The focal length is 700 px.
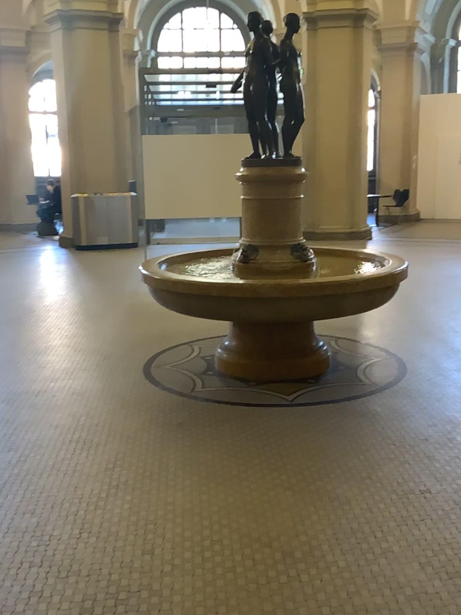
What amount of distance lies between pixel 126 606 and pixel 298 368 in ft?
8.91

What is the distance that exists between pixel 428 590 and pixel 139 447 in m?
1.79

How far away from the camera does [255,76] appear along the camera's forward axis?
4.87 meters

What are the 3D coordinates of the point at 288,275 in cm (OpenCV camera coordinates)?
(38, -21, 462)

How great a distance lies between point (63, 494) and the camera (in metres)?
3.32

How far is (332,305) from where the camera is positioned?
14.5 feet

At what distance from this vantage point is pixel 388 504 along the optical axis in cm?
317

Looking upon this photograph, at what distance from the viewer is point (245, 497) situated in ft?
10.7

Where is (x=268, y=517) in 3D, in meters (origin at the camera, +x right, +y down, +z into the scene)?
(0.17, 0.91, 3.08)

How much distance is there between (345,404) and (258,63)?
2.41 meters

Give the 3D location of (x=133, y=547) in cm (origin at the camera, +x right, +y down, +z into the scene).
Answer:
(-39, 96, 287)

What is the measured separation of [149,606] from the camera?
2.49 metres

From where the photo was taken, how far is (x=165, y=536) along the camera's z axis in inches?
116

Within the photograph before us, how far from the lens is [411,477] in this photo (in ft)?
11.2

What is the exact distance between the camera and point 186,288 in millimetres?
4566
